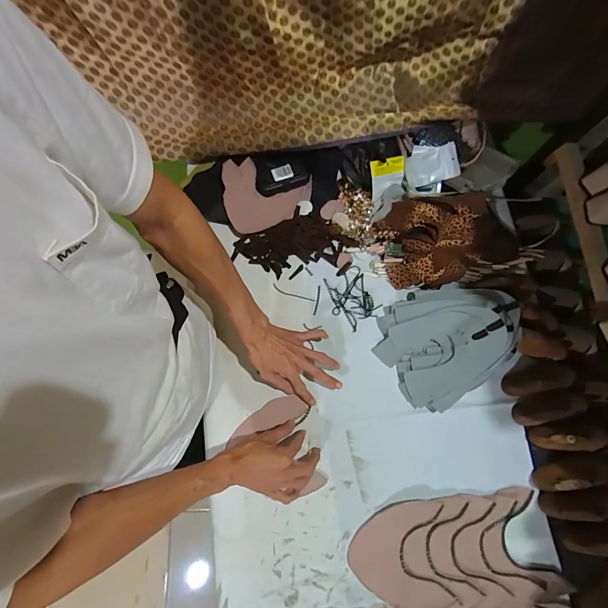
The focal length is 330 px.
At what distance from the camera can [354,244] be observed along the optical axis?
2.242 ft

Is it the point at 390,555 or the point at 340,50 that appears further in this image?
the point at 340,50

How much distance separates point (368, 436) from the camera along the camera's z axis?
23.73 inches

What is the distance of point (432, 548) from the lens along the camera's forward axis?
1.820 ft

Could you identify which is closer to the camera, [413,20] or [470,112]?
[413,20]

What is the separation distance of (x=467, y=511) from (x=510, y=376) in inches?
9.97

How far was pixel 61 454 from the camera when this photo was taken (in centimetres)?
23.9

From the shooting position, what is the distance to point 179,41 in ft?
1.886

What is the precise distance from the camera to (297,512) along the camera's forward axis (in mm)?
566

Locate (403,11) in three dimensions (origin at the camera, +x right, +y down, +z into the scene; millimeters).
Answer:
(163, -483, 542)

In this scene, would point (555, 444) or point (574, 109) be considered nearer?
point (555, 444)

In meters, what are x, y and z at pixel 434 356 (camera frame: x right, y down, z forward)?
(0.245, 0.100, 0.617)

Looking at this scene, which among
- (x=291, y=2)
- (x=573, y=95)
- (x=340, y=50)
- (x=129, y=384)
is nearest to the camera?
(x=129, y=384)

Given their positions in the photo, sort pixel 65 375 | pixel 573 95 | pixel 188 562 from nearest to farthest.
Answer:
1. pixel 65 375
2. pixel 573 95
3. pixel 188 562

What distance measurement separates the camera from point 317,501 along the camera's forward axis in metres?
0.573

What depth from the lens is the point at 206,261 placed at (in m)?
0.426

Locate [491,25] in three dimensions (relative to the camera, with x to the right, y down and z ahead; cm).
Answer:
(33.1, -49.2, 58.0)

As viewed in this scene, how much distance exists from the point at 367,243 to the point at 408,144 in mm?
239

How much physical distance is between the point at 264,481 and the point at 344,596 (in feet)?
0.817

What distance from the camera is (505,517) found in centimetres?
57.1

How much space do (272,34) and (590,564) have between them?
1077mm

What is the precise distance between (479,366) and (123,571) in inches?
56.39

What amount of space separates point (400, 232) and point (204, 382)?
18.00 inches
